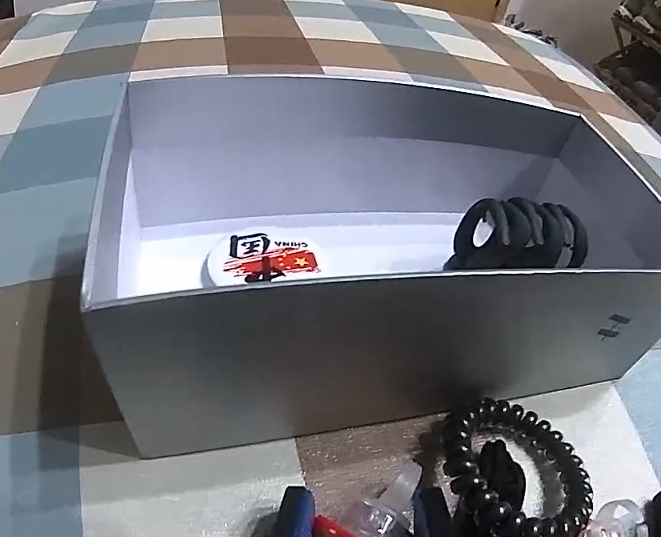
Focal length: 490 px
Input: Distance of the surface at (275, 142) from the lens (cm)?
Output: 17.2 cm
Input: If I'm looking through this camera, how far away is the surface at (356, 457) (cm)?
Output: 13.3 cm
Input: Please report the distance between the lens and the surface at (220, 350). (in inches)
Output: 3.8 in
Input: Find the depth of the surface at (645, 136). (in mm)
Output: 391 mm
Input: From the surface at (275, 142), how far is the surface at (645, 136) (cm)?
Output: 39.2 cm
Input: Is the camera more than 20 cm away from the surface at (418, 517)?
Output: no
